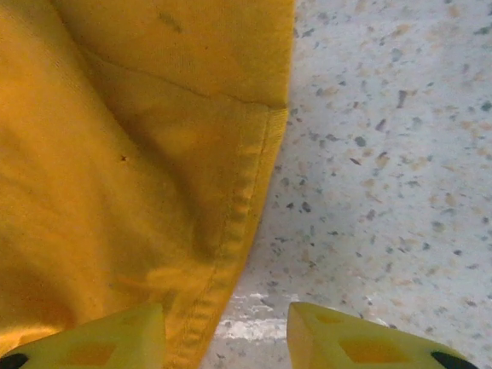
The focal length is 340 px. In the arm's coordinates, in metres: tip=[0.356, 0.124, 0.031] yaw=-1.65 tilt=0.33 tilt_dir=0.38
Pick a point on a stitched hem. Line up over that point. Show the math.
Stitched hem: pixel (236, 219)
Going straight down, the gripper lands at: (232, 293)
Offset right in the image ~ 0.002 m
Offset up in the image ~ 0.025 m
Image right, in the arm's axes = (cos(yaw), sin(yaw)) = (cos(-1.65), sin(-1.65)) = (-0.079, -0.997)
Image up, in the arm's axes = (-sin(yaw), cos(yaw)) = (0.997, -0.079)
Move = offset right * image right + offset up * image up = 0.002 * (-0.079, -0.997) + 0.025 * (0.997, -0.079) = (0.025, -0.004) m
New position = tip + move = (0.356, 0.124) + (0.025, -0.004) = (0.381, 0.120) m
Distance to move = sqrt(0.025**2 + (-0.004)**2) = 0.025 m
Lined up already (within 0.02 m)? 0.025 >= 0.02, so no
